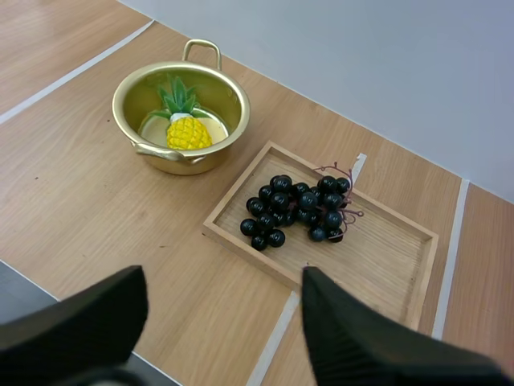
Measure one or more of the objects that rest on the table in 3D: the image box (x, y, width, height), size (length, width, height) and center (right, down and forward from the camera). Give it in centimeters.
gold metal pot: [112, 39, 138, 136]; [16.6, 16.2, 9.2]; [-9.4, -9.8, 40.6] cm

